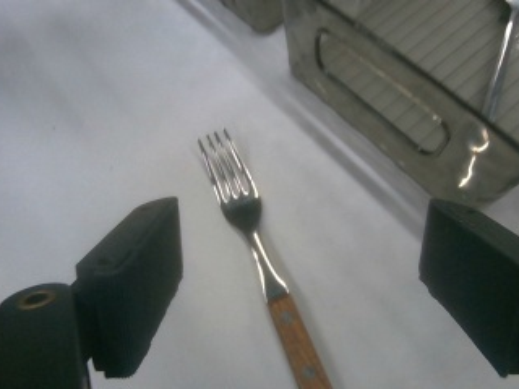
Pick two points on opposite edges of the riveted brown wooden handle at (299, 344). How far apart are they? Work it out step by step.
Actual size ≈ 1.4 cm
Endpoints: (284, 351), (310, 340)
Size in pixels = sqrt((310 - 284)^2 + (351 - 340)^2) = 28 px
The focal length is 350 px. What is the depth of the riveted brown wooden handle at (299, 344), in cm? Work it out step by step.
Distance from the camera = focal length * actual size / size in pixels = 350 * 1.4 / 28 = 17.5 cm
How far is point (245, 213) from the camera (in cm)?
20.9
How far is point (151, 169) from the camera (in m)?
0.230
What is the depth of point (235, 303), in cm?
19.3
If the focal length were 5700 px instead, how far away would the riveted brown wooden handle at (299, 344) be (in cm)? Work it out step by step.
Distance from the camera = focal length * actual size / size in pixels = 5700 * 1.4 / 28 = 285.0 cm
